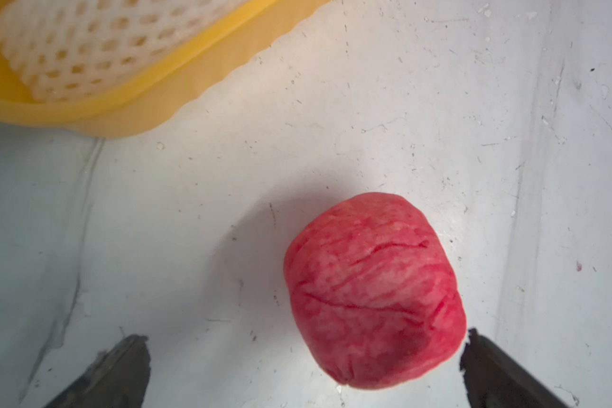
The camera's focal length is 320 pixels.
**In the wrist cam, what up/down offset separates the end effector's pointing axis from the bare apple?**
0.005 metres up

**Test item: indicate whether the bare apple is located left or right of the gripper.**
Right

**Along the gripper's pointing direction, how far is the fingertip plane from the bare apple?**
0.019 metres

